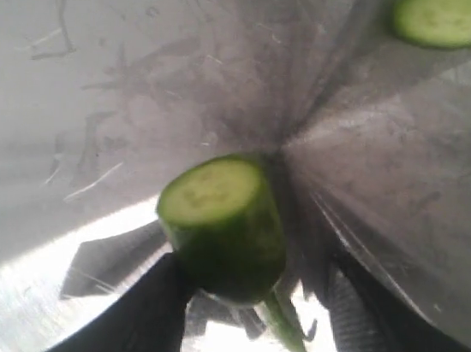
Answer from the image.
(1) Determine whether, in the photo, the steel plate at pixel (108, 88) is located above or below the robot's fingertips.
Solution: above
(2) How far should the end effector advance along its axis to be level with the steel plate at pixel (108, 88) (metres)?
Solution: about 0.020 m
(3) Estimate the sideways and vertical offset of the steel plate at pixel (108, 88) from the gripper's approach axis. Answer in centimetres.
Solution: left 4.3 cm, up 5.2 cm
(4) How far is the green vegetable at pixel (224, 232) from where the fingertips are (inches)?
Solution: about 1.2 in
